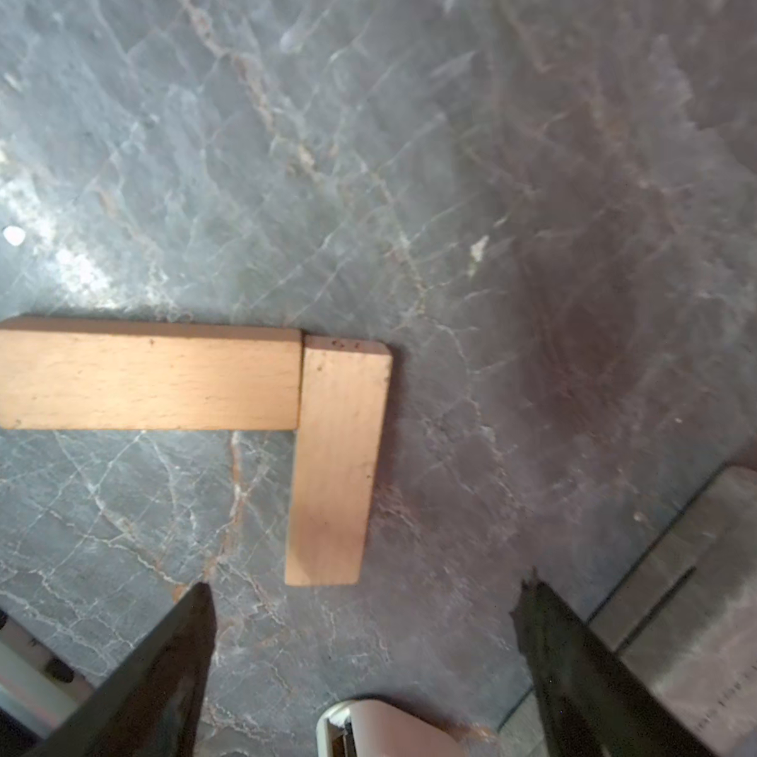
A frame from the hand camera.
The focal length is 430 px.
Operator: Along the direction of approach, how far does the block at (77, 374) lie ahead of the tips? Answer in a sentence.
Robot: The forward offset of the block at (77, 374) from the gripper's fingertips along the gripper's axis is 1.3 inches.
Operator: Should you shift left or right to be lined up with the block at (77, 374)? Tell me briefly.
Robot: Measured against the claw, the block at (77, 374) lies left.
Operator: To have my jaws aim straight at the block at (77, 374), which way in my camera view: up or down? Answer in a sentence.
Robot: In the gripper's camera frame, the direction toward the block at (77, 374) is up.
